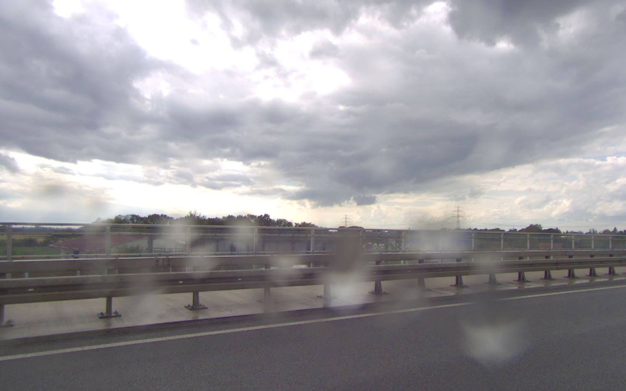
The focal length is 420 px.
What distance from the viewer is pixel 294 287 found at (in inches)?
346

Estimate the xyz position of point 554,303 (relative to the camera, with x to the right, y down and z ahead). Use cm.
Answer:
(466, 202, 832)

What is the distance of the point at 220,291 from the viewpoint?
793 centimetres

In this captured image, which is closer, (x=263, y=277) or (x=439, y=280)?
(x=263, y=277)

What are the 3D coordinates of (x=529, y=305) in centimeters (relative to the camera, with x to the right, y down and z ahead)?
(400, 198, 792)

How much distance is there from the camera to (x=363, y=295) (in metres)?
8.07

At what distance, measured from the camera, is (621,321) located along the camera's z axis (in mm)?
6904

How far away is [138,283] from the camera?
19.4 feet

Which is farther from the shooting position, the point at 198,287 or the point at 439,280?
the point at 439,280

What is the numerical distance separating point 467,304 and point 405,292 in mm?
1277

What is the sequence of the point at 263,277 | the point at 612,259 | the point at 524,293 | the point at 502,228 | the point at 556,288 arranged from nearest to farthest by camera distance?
1. the point at 263,277
2. the point at 524,293
3. the point at 556,288
4. the point at 612,259
5. the point at 502,228

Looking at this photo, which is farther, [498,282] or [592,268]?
[592,268]

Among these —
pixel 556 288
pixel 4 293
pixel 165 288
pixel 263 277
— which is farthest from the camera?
pixel 556 288

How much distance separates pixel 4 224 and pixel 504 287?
10.9 meters

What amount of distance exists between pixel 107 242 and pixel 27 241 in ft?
4.93

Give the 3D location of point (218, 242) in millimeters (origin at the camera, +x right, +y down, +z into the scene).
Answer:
(-11058, 5223, 47745)

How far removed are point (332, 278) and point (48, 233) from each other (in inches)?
231

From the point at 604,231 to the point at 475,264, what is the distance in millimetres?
15922

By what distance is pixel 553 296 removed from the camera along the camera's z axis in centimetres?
914

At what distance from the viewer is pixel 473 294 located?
8.97m

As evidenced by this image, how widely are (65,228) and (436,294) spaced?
7.83m

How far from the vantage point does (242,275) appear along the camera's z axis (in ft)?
22.7

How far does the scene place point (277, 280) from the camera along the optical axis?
720cm
